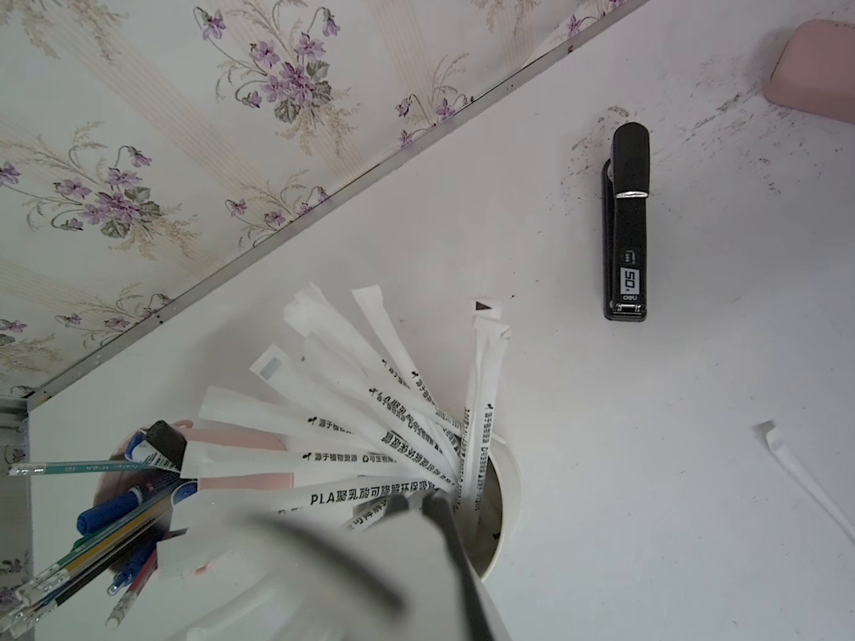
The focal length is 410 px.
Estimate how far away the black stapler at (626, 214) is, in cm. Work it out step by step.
True size ≈ 15.3 cm
Opposite edges: (626, 123), (626, 321)
Size in pixels = 321 − 123 = 198 px
Depth = focal length × true size ÷ size in pixels = 410 × 15.3 ÷ 198 = 31.7 cm
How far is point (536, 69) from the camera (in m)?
0.486
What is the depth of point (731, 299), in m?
0.333
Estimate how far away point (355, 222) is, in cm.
46.5
